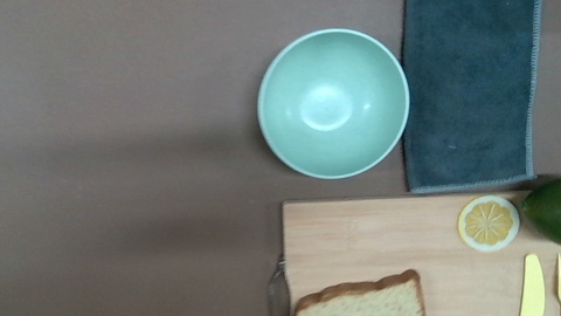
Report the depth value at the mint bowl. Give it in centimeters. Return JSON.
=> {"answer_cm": 43.9}
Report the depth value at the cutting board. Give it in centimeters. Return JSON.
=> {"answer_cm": 47.0}
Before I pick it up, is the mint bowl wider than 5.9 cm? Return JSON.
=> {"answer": true}
